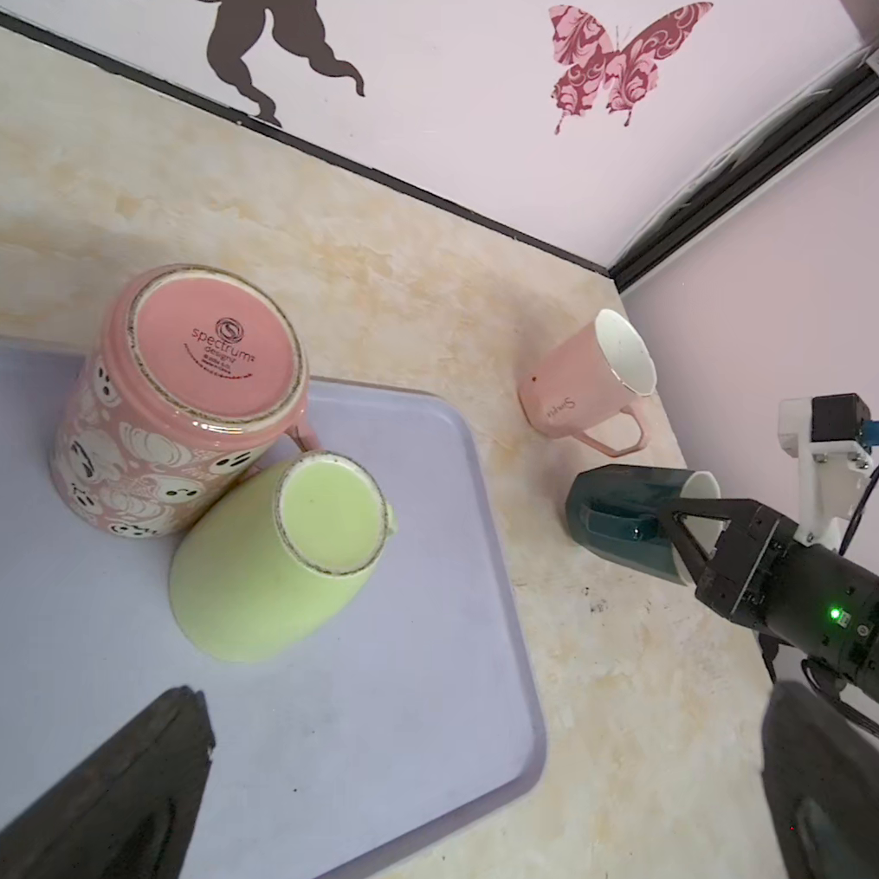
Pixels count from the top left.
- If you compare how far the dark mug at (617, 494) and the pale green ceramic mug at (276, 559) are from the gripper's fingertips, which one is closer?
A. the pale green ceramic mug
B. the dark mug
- A
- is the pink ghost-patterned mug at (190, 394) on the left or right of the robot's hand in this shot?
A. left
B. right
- A
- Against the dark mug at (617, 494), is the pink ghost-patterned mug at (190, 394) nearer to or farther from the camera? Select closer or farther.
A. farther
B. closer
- B
